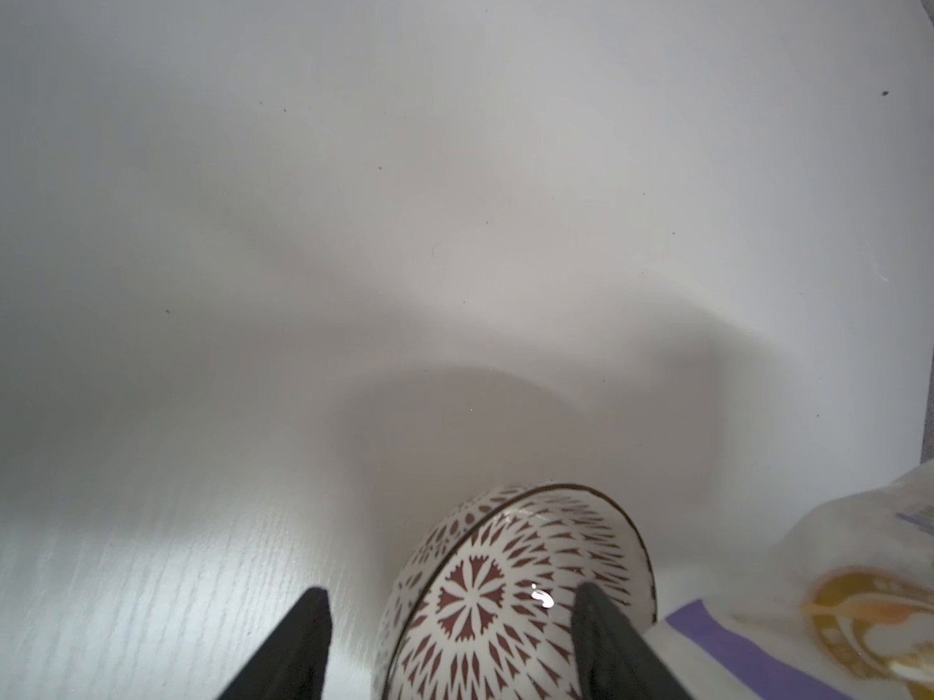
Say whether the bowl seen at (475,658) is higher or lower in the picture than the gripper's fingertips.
Lower
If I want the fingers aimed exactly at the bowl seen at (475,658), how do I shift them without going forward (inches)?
Right 0.3 inches; down 3.3 inches
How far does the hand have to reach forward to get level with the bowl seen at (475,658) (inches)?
1.4 inches
